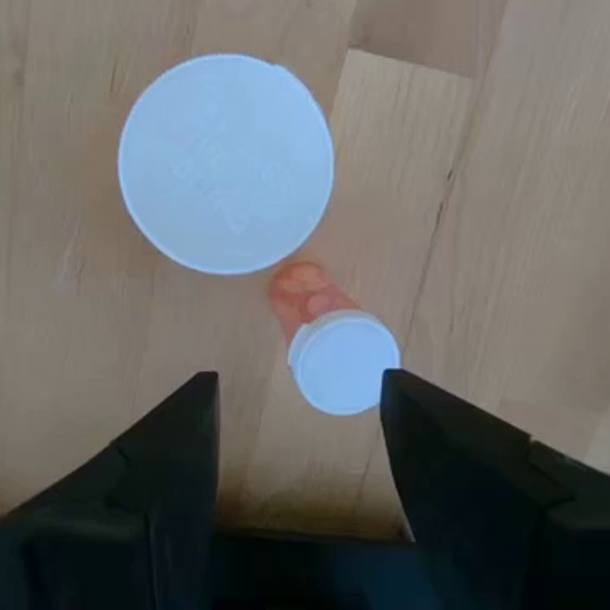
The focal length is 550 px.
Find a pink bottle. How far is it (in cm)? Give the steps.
Position in the image: (345, 351)
Edges: (292, 372), (357, 307)
Span in the image = √((357 - 292)² + (372 - 307)²) = 92 px
True span ≈ 2.2 cm
Distance = focal length × true span / span in the image = 550 × 2.2 / 92 = 13.2 cm
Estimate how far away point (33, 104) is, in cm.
16.5
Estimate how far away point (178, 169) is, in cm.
11.1
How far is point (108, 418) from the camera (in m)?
0.20
